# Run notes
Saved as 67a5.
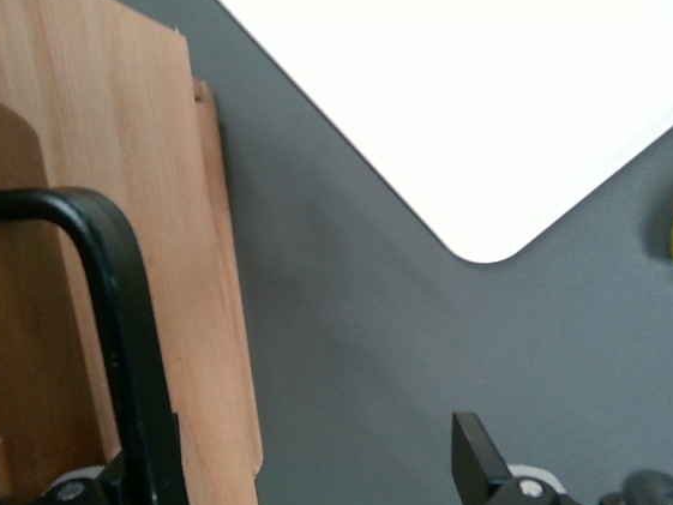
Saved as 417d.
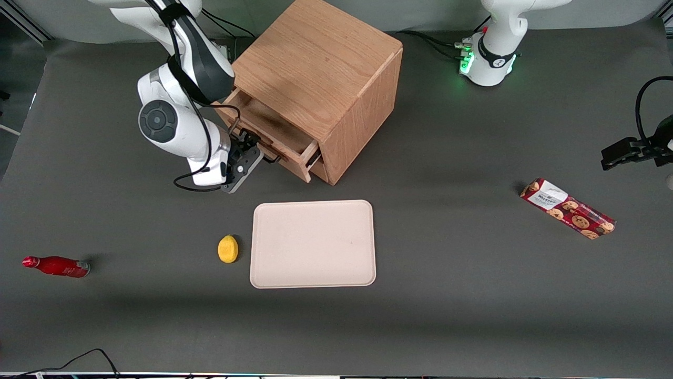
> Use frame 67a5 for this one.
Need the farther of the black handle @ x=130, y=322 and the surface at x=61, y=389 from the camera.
The surface at x=61, y=389.
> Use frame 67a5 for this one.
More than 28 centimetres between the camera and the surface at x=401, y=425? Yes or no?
Yes.
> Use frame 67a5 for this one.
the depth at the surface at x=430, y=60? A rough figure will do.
Around 34 centimetres.
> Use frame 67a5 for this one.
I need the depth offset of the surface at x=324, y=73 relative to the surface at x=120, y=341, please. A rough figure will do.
Around 25 centimetres.
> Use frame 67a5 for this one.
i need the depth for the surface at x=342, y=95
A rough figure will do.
Around 35 centimetres.
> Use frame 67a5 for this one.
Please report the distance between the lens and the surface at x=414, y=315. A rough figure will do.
Around 38 centimetres.
